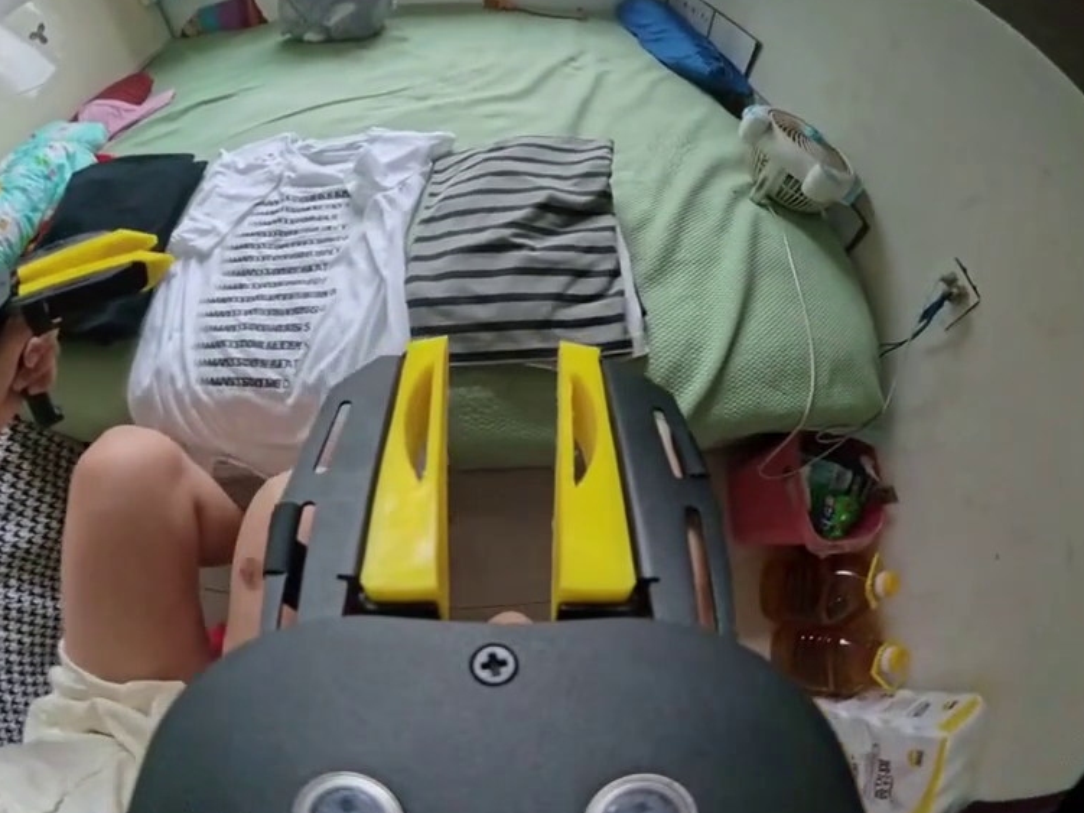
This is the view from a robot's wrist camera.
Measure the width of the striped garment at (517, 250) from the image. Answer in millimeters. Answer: 312 mm
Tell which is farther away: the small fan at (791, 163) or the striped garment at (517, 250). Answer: the small fan
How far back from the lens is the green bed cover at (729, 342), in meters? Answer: 0.562 m
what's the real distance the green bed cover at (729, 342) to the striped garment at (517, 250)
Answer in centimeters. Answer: 34.7 cm
